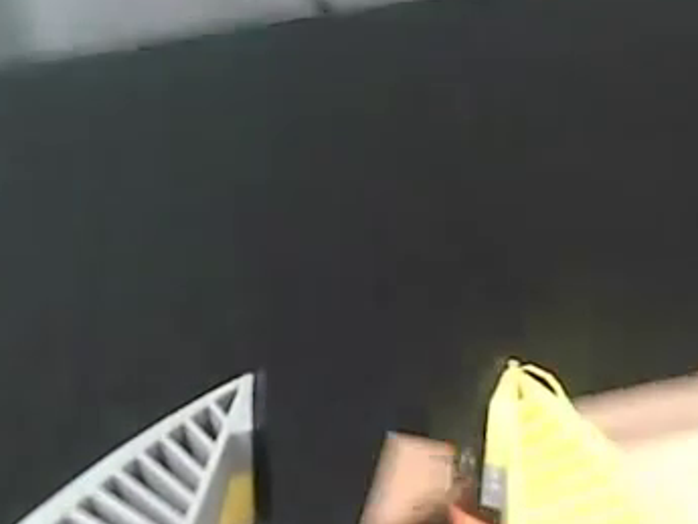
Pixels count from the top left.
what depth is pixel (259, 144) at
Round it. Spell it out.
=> sixteen inches
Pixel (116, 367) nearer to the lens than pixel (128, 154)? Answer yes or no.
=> yes
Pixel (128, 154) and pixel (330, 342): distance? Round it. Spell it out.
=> six inches
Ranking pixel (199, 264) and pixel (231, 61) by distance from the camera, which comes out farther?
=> pixel (231, 61)
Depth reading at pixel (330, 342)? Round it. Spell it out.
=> twelve inches
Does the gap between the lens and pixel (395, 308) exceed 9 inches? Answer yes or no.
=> yes
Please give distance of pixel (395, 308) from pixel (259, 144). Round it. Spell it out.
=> four inches
